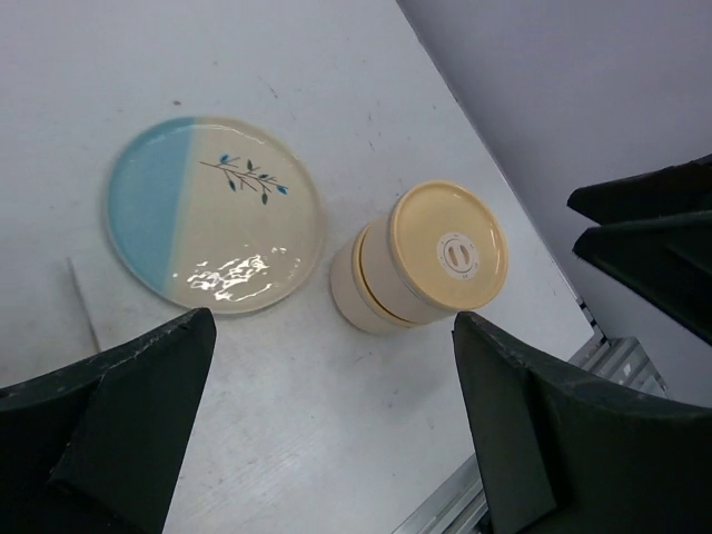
### Which way is the lid at pixel <448, 245>, left or right of the gripper jaws?
[A] right
[B] left
A

### How far does the hand need to go straight ahead to be even with the lid at pixel <448, 245>?
[A] 16.9 centimeters
[B] 8.6 centimeters
A

